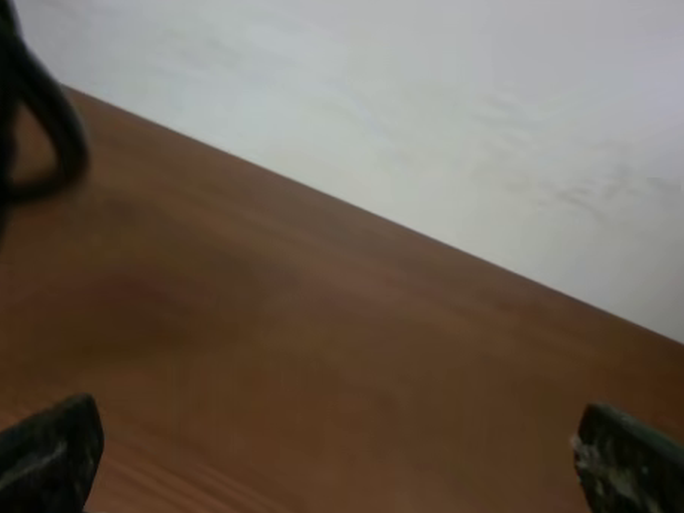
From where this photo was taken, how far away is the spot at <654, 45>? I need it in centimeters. 44.2 centimeters
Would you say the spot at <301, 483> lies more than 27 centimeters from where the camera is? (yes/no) Yes
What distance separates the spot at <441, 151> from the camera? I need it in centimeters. 57.7 centimeters
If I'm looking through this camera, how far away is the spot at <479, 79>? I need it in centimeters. 51.1 centimeters
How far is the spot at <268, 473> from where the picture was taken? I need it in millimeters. 402 millimeters
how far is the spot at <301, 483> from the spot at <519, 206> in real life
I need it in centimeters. 40.0 centimeters
